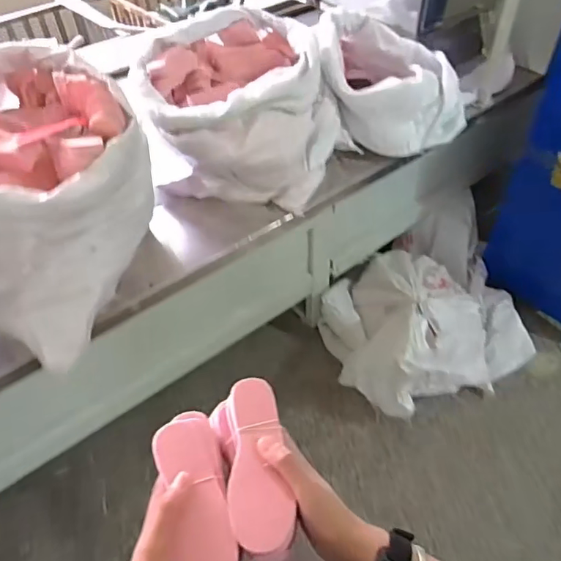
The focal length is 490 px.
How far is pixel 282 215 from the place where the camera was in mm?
1237

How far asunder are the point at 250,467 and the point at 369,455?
1.28m

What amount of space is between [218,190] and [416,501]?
1.13 meters

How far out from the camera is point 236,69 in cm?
129.6

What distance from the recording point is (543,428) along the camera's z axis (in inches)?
66.40

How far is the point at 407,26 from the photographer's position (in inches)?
56.06

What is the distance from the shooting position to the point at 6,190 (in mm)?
658

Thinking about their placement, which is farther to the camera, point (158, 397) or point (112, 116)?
point (158, 397)

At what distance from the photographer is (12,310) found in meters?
0.84

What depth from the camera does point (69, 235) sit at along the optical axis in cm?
79.5

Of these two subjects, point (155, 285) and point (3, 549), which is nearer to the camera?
point (155, 285)

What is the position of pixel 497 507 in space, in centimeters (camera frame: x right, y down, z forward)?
(68.0, 70.9, 152.2)

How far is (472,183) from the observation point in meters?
2.25

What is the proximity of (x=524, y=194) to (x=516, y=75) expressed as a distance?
41.1 cm

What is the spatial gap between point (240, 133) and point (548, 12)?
119.2 cm

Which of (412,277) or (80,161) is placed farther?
(412,277)

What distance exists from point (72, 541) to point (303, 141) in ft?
4.24

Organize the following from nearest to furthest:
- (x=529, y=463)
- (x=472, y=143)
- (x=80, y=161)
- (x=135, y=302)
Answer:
1. (x=80, y=161)
2. (x=135, y=302)
3. (x=529, y=463)
4. (x=472, y=143)

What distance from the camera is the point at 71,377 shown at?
1.44 m

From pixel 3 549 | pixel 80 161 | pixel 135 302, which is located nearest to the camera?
pixel 80 161

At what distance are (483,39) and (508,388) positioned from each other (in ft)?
4.10

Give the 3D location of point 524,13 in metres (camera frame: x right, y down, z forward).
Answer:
(0.814, -0.892, 1.624)

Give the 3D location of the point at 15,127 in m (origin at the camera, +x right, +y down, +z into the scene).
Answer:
(-0.536, -0.308, 0.981)
